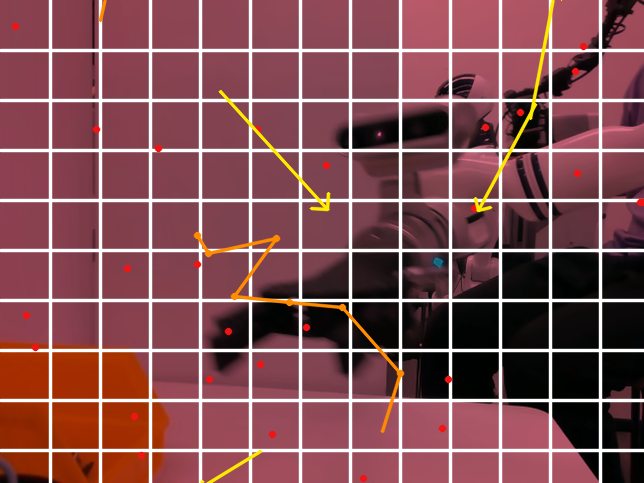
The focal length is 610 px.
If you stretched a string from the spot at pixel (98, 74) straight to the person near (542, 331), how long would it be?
79.4cm
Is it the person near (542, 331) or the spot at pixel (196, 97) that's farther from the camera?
The person near (542, 331)
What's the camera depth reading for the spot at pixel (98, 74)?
81.0cm
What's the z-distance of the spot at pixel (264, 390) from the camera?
78.8cm
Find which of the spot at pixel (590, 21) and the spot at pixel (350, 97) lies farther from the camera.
The spot at pixel (590, 21)
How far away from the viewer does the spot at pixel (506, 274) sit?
125.6cm
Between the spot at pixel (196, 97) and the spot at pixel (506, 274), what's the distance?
75.6cm
